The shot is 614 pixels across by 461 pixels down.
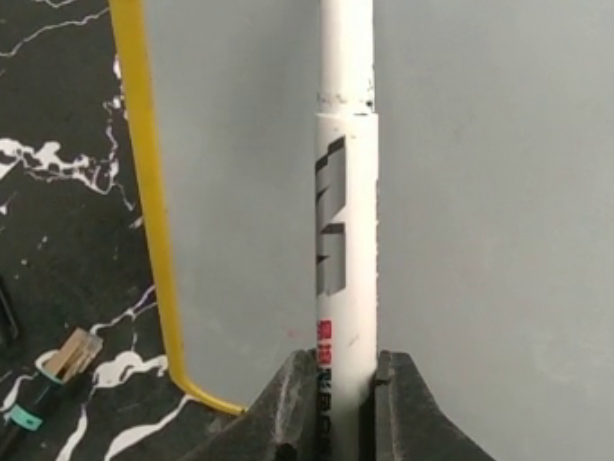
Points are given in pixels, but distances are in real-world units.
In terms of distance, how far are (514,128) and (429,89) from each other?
0.019 metres

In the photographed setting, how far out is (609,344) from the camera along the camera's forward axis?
0.199 m

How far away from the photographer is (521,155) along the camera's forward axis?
0.156 meters

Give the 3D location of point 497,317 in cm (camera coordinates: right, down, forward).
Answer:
(5.0, 2.3, 20.0)

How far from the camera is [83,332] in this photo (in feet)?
1.064

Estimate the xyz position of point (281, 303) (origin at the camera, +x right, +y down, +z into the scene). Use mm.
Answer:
(-7, 21, 222)

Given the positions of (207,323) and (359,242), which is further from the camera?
(207,323)

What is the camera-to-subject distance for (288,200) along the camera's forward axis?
0.181 m

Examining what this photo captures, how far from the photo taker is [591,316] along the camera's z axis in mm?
191

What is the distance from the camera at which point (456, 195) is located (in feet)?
0.552

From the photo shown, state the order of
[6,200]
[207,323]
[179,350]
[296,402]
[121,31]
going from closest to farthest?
[296,402], [121,31], [207,323], [179,350], [6,200]

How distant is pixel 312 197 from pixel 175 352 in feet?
0.371

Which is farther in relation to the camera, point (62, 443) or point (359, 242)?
point (62, 443)

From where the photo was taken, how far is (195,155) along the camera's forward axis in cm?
17.6

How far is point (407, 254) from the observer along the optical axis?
0.188m

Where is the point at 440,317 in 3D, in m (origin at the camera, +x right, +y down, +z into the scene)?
(0.036, 0.023, 0.206)

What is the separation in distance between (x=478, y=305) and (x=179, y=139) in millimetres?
85

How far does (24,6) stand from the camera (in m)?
0.371

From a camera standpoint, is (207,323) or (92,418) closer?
(207,323)

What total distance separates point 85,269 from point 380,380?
24.2cm

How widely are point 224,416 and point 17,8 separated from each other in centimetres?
20.6

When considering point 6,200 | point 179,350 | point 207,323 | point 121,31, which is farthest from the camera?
point 6,200

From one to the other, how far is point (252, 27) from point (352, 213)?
1.65 inches
